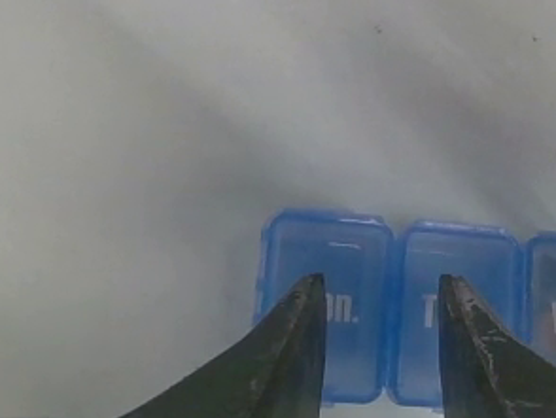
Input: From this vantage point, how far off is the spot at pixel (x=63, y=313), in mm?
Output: I'd say 174 mm.
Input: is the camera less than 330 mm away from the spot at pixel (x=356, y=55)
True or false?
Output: True
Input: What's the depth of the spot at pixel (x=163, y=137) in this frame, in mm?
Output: Roughly 181 mm.
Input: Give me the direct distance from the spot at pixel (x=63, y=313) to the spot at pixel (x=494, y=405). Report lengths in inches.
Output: approx 4.6 in
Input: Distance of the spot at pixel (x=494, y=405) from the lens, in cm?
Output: The spot at pixel (x=494, y=405) sits about 8.2 cm away.
